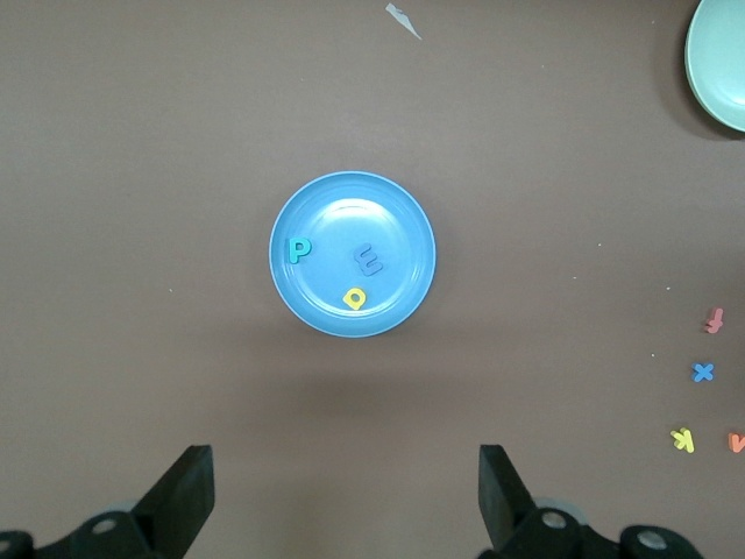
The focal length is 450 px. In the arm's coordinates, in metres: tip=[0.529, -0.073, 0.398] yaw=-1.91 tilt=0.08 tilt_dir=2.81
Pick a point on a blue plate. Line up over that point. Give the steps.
Blue plate: at (353, 255)
Going straight down, the gripper lands at: (367, 282)
Gap right in the picture: about -0.017 m
Gap up in the picture: about 0.034 m
Picture right, in the arm's axes = (cos(yaw), sin(yaw)) = (cos(-1.91), sin(-1.91)) = (-0.333, -0.943)
Picture up, in the arm's axes = (-sin(yaw), cos(yaw)) = (0.943, -0.333)
Move = gap right * picture right + gap up * picture up = -0.017 * (-0.333, -0.943) + 0.034 * (0.943, -0.333) = (0.038, 0.005) m
Goal = tip + move = (0.529, -0.073) + (0.038, 0.005) = (0.567, -0.068) m
Length of the move = sqrt(0.038^2 + 0.005^2) = 0.038 m
Lined up before moving (within 0.02 m)? 0.038 >= 0.02, so no
